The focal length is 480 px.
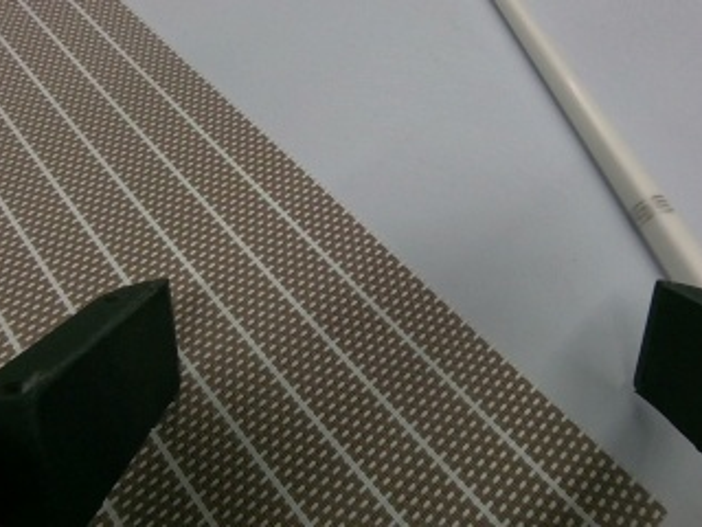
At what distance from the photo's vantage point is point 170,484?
9.1 cm

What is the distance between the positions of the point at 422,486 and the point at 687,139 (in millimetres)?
119

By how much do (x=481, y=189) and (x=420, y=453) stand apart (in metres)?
0.068

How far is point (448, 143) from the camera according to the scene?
0.131m

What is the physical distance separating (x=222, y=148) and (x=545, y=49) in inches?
4.09

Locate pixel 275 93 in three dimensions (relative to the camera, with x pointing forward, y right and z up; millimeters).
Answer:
(142, -22, 51)

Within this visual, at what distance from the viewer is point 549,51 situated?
14.7 cm

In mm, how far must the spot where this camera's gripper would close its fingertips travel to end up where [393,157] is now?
40

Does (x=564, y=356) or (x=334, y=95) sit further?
(x=334, y=95)

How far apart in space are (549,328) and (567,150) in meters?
0.054

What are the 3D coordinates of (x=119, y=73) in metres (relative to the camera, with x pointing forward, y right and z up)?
(0.147, -0.071, 0.058)

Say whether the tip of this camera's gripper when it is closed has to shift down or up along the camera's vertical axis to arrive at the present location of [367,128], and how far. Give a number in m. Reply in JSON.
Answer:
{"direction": "up", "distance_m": 0.046}

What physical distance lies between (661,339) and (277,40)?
137 mm

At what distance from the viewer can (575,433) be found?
93mm

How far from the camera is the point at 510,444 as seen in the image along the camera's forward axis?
0.092 meters

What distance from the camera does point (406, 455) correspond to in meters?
0.092

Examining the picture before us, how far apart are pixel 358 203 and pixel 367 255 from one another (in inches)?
0.64

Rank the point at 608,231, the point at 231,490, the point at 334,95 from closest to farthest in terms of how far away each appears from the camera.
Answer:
the point at 231,490, the point at 608,231, the point at 334,95

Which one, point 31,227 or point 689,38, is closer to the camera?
point 31,227

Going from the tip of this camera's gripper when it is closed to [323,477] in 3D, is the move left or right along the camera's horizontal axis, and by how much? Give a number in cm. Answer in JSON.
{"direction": "left", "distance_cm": 1.8}

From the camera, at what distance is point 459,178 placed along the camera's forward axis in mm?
125

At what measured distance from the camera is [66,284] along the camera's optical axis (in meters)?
0.112

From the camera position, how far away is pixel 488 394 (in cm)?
9.7

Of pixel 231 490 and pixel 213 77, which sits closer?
pixel 231 490

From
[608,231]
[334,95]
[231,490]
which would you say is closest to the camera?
[231,490]

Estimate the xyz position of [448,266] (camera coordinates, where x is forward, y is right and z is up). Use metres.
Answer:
(0.113, 0.023, -0.001)

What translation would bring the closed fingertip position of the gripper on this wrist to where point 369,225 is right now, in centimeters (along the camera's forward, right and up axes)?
(0.6, -0.8, 1.7)
